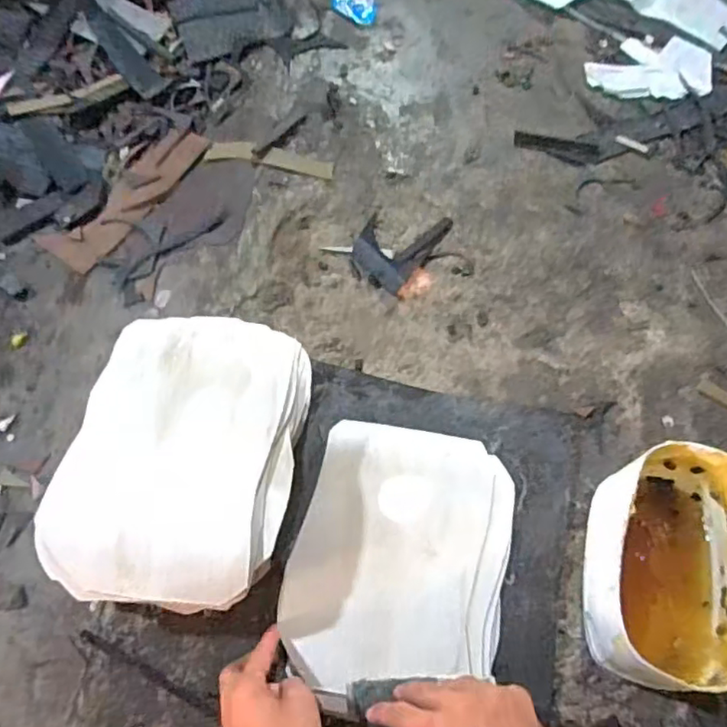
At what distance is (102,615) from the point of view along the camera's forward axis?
55.5cm

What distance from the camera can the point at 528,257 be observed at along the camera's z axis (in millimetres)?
780

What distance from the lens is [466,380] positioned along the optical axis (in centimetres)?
70.5

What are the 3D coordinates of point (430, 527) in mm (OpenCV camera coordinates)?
(67, 164, 602)

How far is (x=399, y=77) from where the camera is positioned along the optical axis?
2.972 ft

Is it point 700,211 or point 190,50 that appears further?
point 190,50

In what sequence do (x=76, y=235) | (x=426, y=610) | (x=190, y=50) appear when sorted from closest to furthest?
(x=426, y=610) < (x=76, y=235) < (x=190, y=50)

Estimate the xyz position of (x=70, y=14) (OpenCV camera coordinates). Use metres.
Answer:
(-0.441, -0.525, 0.918)

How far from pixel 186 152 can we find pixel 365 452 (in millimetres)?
503

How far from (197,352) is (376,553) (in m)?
0.261

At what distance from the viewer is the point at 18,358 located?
2.379 feet

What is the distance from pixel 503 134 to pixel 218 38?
1.503 feet

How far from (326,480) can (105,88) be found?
67.4 centimetres

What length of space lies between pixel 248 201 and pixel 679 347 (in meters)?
0.556

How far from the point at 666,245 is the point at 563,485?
0.380 metres

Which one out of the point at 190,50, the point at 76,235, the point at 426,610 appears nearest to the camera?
the point at 426,610

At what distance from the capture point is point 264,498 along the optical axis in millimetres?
523

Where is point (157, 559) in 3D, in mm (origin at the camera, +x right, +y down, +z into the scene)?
(-169, 161, 489)

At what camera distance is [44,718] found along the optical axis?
52.2 cm

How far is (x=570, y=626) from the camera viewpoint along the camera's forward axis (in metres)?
0.584

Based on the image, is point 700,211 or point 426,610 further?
point 700,211

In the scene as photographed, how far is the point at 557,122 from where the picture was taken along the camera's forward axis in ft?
2.909

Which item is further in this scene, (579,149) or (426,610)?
(579,149)
